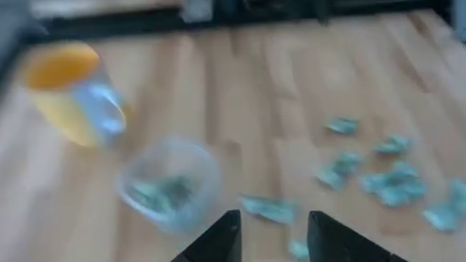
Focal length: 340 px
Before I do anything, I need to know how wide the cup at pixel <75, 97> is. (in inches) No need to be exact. 3 in
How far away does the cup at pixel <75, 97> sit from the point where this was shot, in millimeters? 348 mm
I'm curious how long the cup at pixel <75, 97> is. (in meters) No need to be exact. 0.12 m
